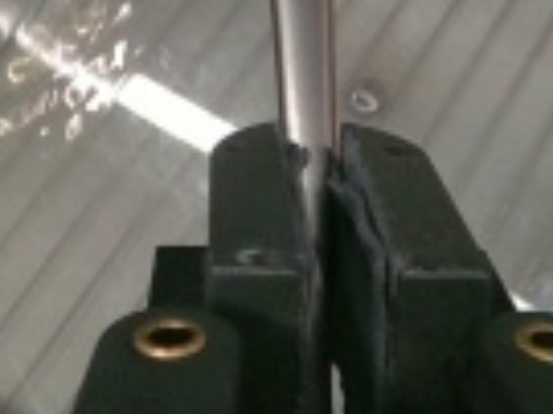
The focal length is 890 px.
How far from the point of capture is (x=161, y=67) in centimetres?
19.0

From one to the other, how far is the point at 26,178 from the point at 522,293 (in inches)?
4.03

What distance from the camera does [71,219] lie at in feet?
0.594

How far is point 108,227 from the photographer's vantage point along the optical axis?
7.12 inches

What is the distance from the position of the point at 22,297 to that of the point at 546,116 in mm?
114

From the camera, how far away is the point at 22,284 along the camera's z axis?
178 mm

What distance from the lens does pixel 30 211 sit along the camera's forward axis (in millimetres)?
181

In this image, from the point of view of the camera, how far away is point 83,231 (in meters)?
0.180

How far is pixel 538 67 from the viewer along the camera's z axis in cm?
19.3

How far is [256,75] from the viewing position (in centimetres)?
19.0

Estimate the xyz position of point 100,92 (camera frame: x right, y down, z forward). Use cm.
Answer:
(-3.8, -2.5, 18.8)

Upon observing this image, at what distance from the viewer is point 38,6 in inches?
7.58

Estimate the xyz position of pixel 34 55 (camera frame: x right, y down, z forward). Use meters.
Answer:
(-0.053, -0.033, 0.190)

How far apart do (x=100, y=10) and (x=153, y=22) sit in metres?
0.012

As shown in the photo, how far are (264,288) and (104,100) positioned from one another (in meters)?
0.122

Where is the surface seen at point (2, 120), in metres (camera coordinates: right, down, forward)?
(-0.059, -0.018, 0.186)
